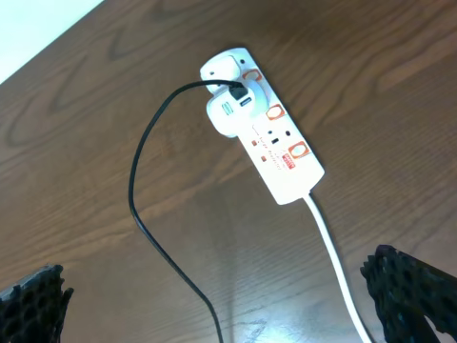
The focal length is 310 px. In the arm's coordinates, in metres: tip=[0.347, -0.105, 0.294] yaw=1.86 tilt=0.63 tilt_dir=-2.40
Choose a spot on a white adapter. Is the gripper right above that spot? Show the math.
White adapter: at (249, 117)
Going straight down, the gripper lands at: (278, 229)
Error right in the picture ≈ -0.026 m
Error up in the picture ≈ 0.127 m
Picture right, in the arm's axes = (cos(yaw), sin(yaw)) = (cos(1.86), sin(1.86)) = (-0.285, 0.958)
Picture up, in the arm's axes = (-sin(yaw), cos(yaw)) = (-0.958, -0.285)
Move = error right × picture right + error up × picture up = -0.026 × (-0.285, 0.958) + 0.127 × (-0.958, -0.285) = (-0.114, -0.061) m
Goal = tip + move = (0.347, -0.105) + (-0.114, -0.061) = (0.233, -0.166) m
Length of the move = √((-0.114)² + (-0.061)²) = 0.129 m
Lined up (within 0.02 m)? 0.129 ≥ 0.02, so no
